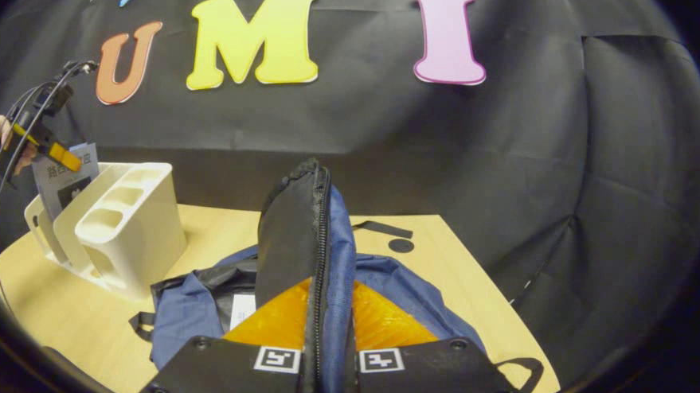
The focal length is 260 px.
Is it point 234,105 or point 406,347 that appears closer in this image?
point 406,347

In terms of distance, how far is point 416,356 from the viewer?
0.066m

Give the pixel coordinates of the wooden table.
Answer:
(60, 308)

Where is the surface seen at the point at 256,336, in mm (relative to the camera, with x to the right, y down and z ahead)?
(-34, 61, 82)

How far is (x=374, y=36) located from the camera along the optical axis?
0.475 meters

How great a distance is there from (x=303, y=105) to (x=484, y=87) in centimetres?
41.8

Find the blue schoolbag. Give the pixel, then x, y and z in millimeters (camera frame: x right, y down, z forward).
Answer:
(197, 308), at (-201, 176, 280)

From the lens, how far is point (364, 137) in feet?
1.848

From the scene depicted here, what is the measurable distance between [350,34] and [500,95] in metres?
0.378

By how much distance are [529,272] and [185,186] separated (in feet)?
3.582

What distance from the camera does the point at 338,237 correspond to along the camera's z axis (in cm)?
15.0

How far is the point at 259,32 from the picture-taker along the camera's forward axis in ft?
1.582

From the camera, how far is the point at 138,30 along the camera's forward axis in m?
0.448

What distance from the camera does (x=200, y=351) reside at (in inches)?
2.37

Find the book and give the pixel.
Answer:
(60,180)

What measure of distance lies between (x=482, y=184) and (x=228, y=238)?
2.023 ft

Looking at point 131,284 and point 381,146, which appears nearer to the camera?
point 131,284

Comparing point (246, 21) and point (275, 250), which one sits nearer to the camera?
point (275, 250)

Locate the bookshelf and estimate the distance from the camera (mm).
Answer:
[129,227], 264 mm

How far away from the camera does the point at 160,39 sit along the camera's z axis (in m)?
0.476

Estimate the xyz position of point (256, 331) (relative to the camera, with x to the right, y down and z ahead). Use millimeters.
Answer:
(-35, 61, 85)
